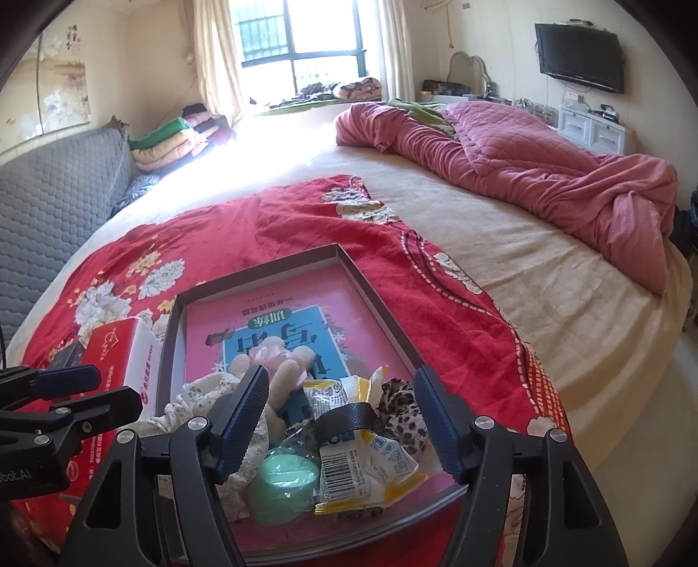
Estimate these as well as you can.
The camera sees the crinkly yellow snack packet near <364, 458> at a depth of 13.3 cm.
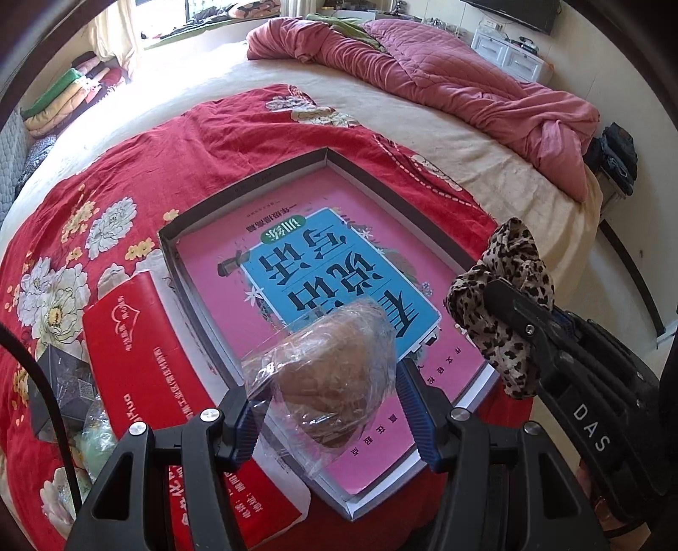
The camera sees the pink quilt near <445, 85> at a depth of 42.0 cm.
